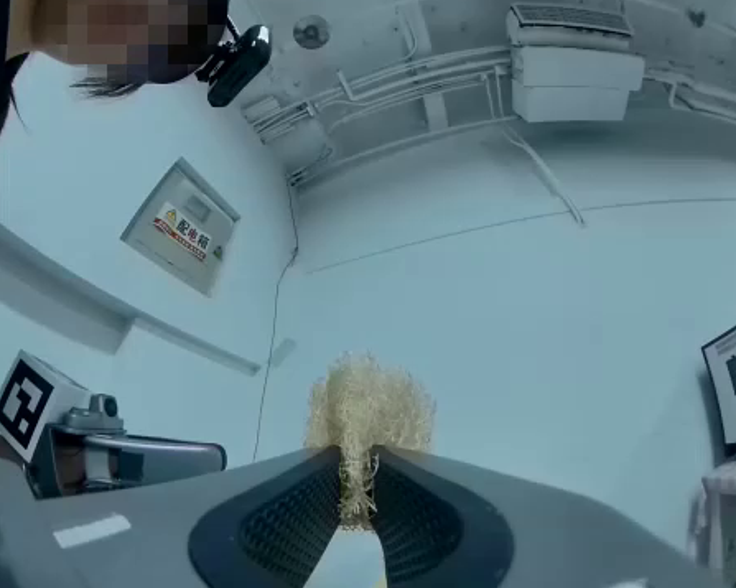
**Question:** Estimate how far from the lens the spot at 188,190 is.
**Answer:** 1.024 meters

**Question:** Estimate how far from the lens the spot at 303,290 is.
**Answer:** 1.510 meters

**Question:** Estimate how far from the lens the spot at 270,432 is.
**Answer:** 1.088 meters

**Question:** Estimate how far from the lens the spot at 175,359 is.
**Answer:** 0.807 meters

**Question:** Estimate how far from the lens the spot at 282,401 is.
**Answer:** 1.165 meters

